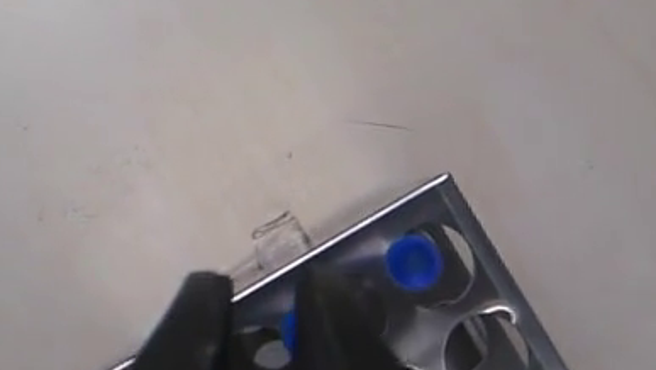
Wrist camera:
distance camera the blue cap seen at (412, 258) Approx. 7.2 inches.
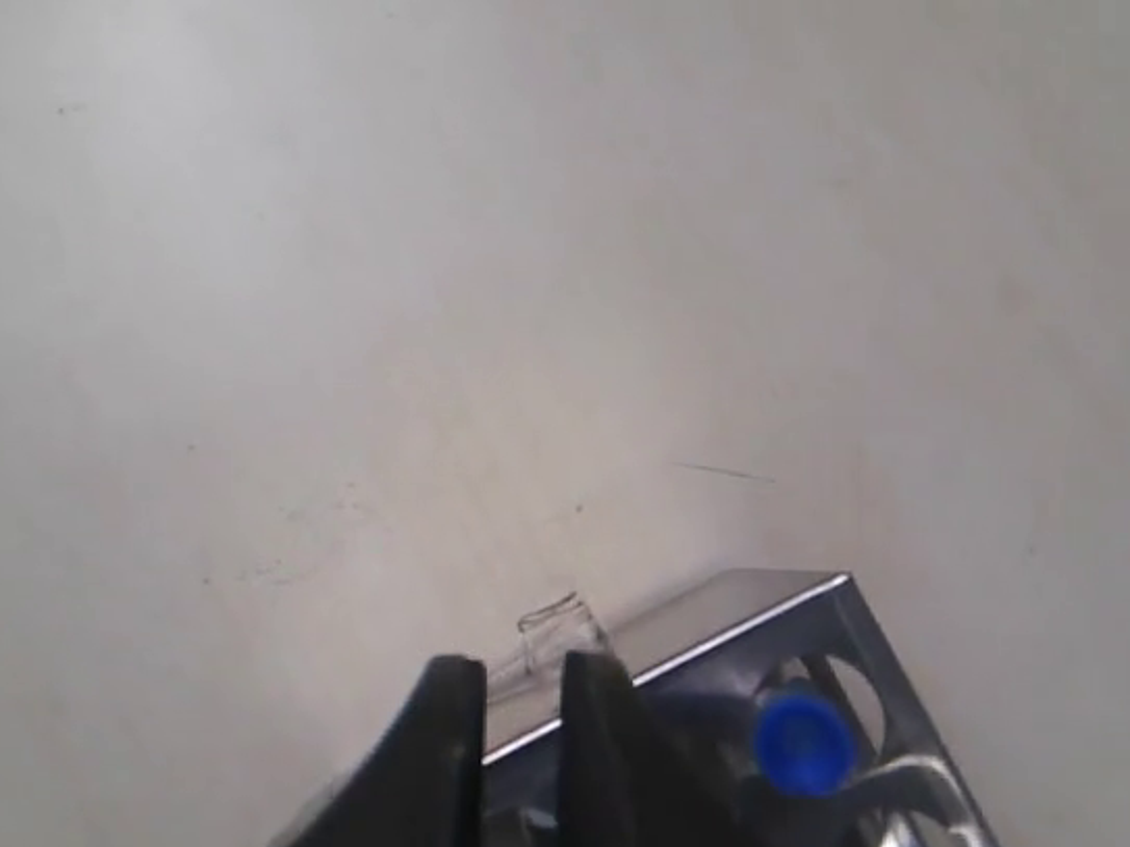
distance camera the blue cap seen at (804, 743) Approx. 5.0 inches.
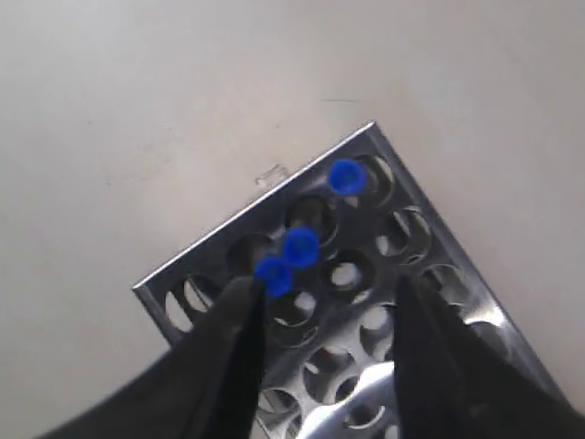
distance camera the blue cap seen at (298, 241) Approx. 7.0 inches.
